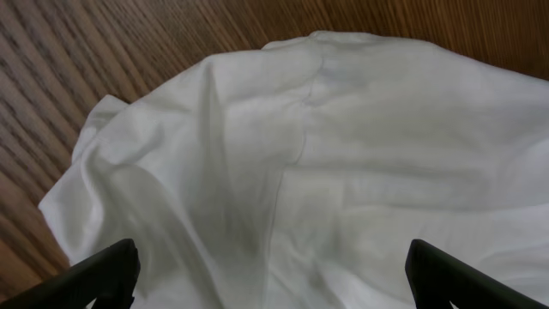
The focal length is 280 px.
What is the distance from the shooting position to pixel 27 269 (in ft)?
0.420

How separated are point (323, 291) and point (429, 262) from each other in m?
0.115

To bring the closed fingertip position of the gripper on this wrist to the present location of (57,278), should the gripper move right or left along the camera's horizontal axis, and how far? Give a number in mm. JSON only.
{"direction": "left", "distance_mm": 51}

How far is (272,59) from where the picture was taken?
0.390 feet

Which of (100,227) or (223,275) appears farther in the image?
(223,275)

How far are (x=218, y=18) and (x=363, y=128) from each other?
9.0cm

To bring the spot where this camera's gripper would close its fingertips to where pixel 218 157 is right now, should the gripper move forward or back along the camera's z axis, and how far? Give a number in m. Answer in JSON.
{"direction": "forward", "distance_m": 0.041}

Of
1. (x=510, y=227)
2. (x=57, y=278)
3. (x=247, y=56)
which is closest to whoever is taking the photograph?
(x=57, y=278)

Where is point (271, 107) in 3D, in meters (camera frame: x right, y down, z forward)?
(-0.002, -0.023, 0.133)

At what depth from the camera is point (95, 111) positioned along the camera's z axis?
0.119m

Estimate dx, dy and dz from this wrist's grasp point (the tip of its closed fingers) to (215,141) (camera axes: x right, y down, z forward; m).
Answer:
(-0.027, -0.040, 0.037)

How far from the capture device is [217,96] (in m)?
0.124

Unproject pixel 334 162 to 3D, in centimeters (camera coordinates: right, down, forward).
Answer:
(3.3, 0.4, 15.6)

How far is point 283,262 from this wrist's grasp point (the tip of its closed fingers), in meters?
0.076

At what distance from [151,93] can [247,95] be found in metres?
0.042

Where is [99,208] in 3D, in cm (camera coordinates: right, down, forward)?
(-7.6, 2.3, 11.9)

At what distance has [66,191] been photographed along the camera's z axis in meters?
0.117

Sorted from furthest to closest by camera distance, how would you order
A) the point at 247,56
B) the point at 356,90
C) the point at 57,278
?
the point at 356,90 → the point at 247,56 → the point at 57,278

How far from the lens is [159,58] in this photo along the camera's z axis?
0.398 feet

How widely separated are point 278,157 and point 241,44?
0.191 feet

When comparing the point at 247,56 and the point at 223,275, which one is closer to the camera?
the point at 247,56

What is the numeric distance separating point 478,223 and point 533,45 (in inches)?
5.08

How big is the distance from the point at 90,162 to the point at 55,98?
3.0cm

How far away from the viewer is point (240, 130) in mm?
135

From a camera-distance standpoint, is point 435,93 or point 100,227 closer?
point 100,227

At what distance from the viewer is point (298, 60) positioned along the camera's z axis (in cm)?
12.0

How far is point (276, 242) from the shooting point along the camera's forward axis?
16.0cm
